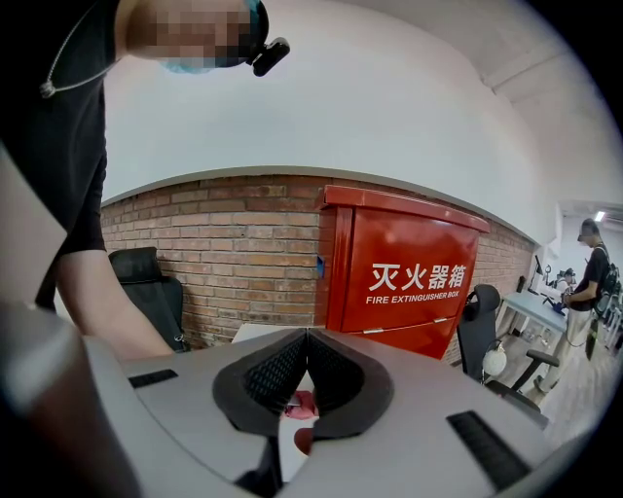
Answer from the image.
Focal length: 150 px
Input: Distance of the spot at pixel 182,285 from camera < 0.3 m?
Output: Nope
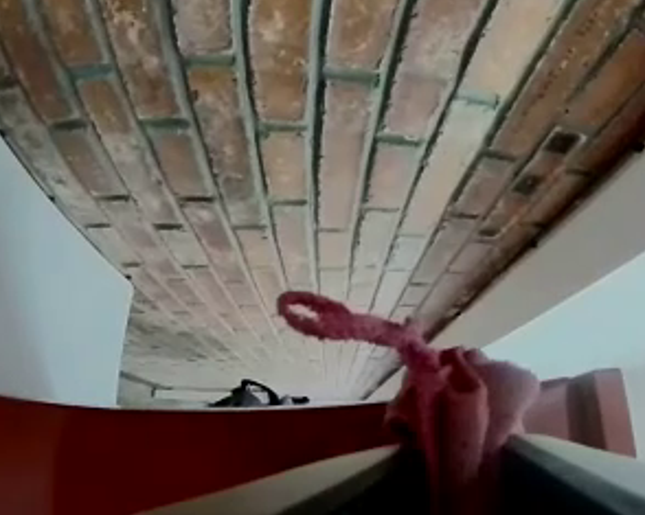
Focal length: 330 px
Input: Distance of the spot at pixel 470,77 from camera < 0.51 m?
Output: Yep
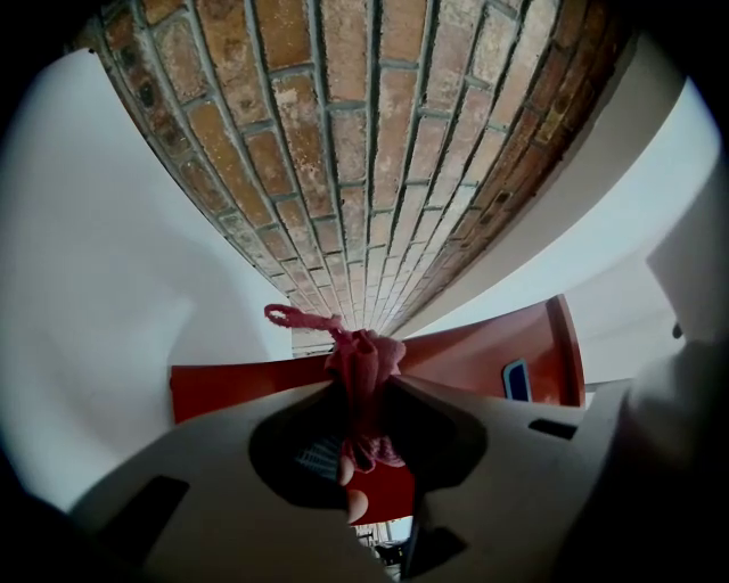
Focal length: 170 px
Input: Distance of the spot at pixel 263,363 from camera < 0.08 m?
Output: Nope
